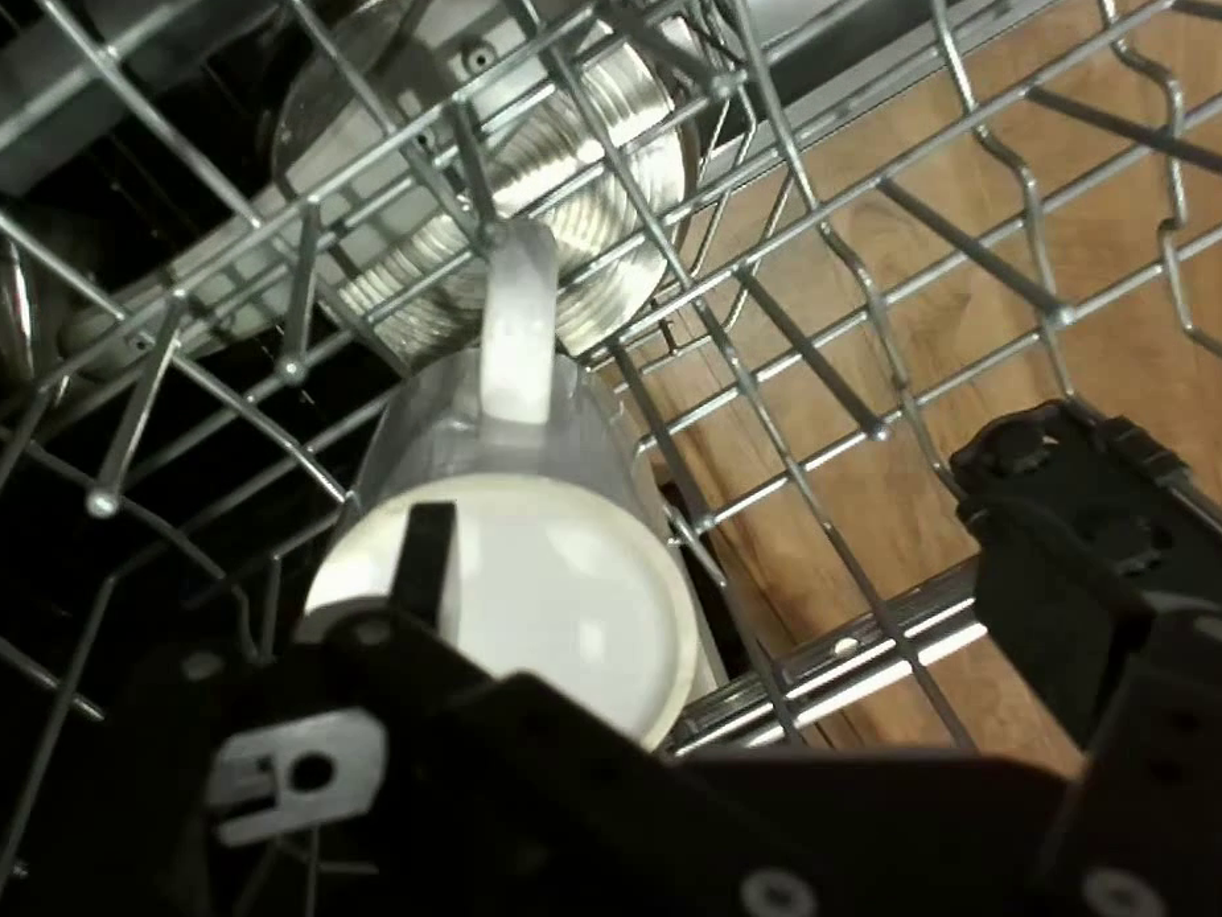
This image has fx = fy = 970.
In the image, to move the cup at [505, 439] to the dishwasher rack at [922, 624], is the direction down or up? Answer: Down.
Is the dishwasher rack at [922, 624] positioned on the right or on the left of the cup at [505, 439], as seen in the image? Answer: Right.
If the robot picked up the dishwasher rack at [922, 624], would it need to carry it left or right to reach the handle at [517, 337]? Answer: Left.
To put the dishwasher rack at [922, 624] at the handle at [517, 337], which way in the frame must it move? Answer with up or down. Answer: Up.
Relative to the cup at [505, 439], is the dishwasher rack at [922, 624] closer to or farther from the camera? Answer: Farther.
Can you tell whether the dishwasher rack at [922, 624] is farther from the camera or closer to it than the handle at [517, 337]? Answer: Farther.
Is the gripper opening of 1 inch too narrow to fit around the handle at [517, 337]? Answer: No.
